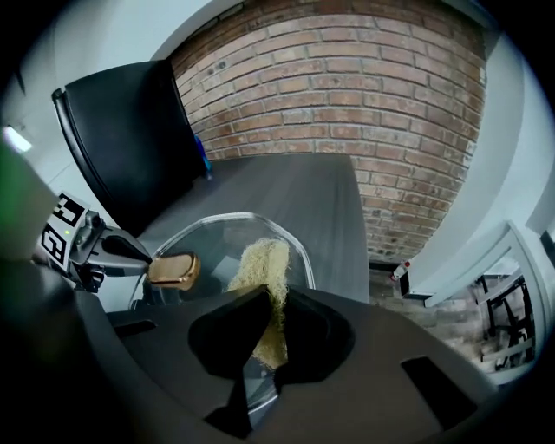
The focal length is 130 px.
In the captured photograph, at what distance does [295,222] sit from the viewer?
0.230m

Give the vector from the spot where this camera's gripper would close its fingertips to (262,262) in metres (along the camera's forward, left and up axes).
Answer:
(0.011, 0.005, 0.013)

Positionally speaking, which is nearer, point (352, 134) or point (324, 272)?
point (324, 272)

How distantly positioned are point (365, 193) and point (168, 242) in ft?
2.375

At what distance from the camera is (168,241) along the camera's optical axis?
0.231 metres

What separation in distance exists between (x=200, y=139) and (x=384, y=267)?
1491 mm

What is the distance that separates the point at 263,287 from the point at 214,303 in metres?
0.044

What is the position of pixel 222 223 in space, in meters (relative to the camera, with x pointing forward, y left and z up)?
(0.257, 0.108, -0.009)

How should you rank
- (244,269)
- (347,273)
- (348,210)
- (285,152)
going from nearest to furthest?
(244,269) → (347,273) → (348,210) → (285,152)

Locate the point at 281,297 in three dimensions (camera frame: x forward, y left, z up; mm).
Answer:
(96, -5, -63)

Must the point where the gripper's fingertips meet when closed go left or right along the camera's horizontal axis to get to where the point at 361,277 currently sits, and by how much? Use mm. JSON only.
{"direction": "right", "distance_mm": 116}

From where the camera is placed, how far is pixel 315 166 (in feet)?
1.299

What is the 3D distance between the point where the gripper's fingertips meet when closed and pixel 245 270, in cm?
2.6

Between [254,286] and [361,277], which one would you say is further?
[361,277]

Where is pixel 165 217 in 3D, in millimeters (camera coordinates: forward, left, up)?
(333, 337, 5)

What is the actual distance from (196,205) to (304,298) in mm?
371

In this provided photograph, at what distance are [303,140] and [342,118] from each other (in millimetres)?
169

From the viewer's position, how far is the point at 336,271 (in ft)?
0.502

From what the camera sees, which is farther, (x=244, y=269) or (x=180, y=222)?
(x=180, y=222)

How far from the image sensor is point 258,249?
0.126 metres

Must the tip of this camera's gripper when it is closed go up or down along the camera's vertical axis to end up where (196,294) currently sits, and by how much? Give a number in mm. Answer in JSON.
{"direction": "down", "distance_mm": 54}

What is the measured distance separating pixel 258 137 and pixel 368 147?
1.511ft

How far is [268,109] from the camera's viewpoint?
0.440 m

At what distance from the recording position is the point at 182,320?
0.040 meters

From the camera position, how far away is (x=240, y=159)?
23.49 inches

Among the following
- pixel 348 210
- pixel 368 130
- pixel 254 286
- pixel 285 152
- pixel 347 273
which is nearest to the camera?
pixel 254 286

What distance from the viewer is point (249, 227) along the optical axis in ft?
0.773
